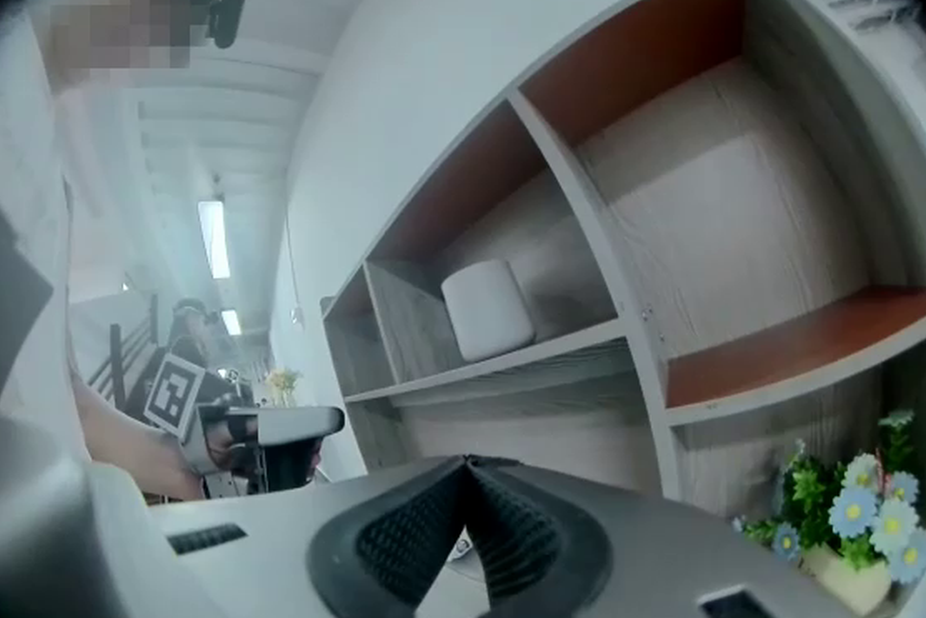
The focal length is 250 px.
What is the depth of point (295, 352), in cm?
172.3
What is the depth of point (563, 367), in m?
0.305
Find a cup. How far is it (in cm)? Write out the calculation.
Location: (487, 305)
Edges: (451, 321), (522, 297)
Size in pixels = sqrt((522 - 451)**2 + (321 - 297)**2) = 75 px
Real size ~ 7.9 cm
Distance = focal length * real size / size in pixels = 250 * 7.9 / 75 = 26.3 cm
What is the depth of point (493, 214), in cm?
35.4
